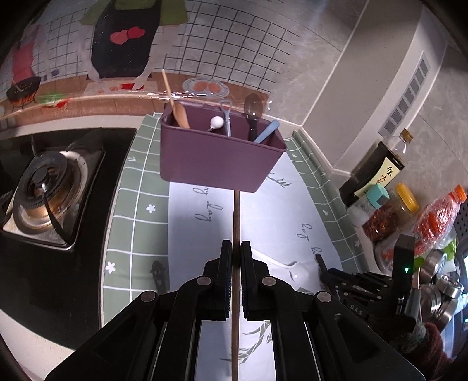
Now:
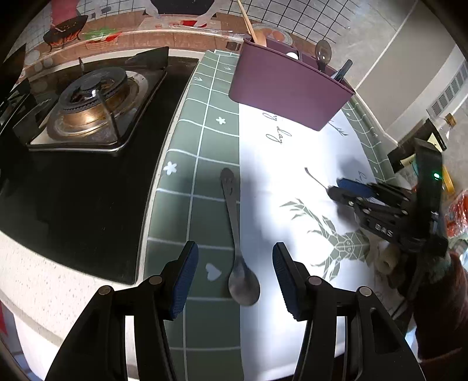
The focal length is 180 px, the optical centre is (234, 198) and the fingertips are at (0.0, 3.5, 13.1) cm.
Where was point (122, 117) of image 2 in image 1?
[69, 213]
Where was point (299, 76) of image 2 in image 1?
[222, 149]
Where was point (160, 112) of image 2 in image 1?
[99, 206]
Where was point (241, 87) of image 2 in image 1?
[168, 168]
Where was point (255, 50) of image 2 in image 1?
[173, 133]
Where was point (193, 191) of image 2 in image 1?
[131, 286]
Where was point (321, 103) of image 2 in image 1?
[251, 167]
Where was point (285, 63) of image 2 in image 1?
[204, 140]
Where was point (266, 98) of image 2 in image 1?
[194, 174]
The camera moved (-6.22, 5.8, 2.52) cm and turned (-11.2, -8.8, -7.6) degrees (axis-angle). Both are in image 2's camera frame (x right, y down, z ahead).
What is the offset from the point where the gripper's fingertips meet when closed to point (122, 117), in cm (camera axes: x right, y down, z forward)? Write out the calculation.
In image 1: (69, 213)
Lens distortion: too large to triangulate
Depth by eye ≈ 17.9 cm
Right of the camera ≈ -14.3 cm
Down from the camera ≈ -10.3 cm
Offset = (right, down, depth) - fingertips = (-14.3, -10.3, 17.9) - (0.0, 3.5, 13.1) = (-14.3, -13.8, 4.8) cm
Between the fingers? no
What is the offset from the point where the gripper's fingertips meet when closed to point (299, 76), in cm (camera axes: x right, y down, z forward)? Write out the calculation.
In image 1: (222, 149)
Lens distortion: too large to triangulate
Depth by eye ≈ 20.0 cm
Right of the camera ≈ 9.1 cm
Down from the camera ≈ -17.2 cm
Offset = (right, down, depth) - fingertips = (9.1, -17.2, 20.0) - (0.0, 3.5, 13.1) = (9.1, -20.7, 6.9) cm
Between the fingers? no
